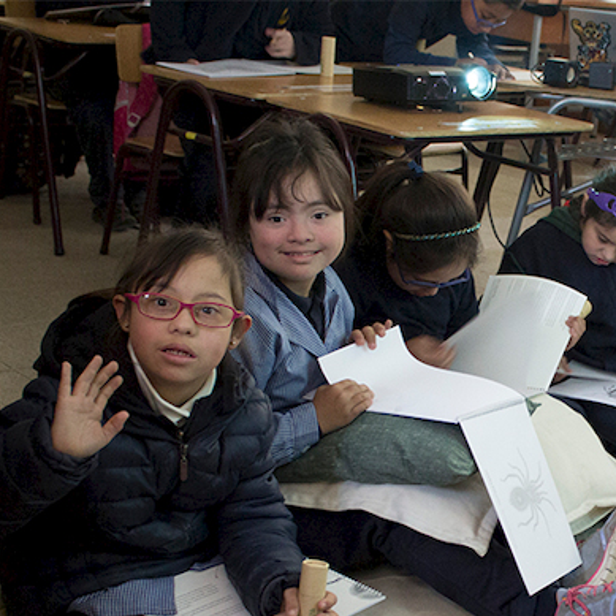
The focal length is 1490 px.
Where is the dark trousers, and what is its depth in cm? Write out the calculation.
Location: (431, 566)
Edge pixels: (295, 515), (555, 610)
Span in pixels = √((555 - 295)² + (610 - 515)²) = 277 px
True span ≈ 41.6 cm
Distance from the camera = focal length · true span / span in pixels = 1490 · 41.6 / 277 = 223.8 cm
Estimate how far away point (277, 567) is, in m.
2.01
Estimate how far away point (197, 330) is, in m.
1.95
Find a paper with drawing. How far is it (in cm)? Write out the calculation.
Location: (485, 439)
Edge pixels: (377, 341), (580, 559)
Span in pixels = √((580 - 377)² + (559 - 341)²) = 298 px
True span ≈ 45.4 cm
Distance from the camera = focal length · true span / span in pixels = 1490 · 45.4 / 298 = 227.0 cm
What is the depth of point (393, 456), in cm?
222.6
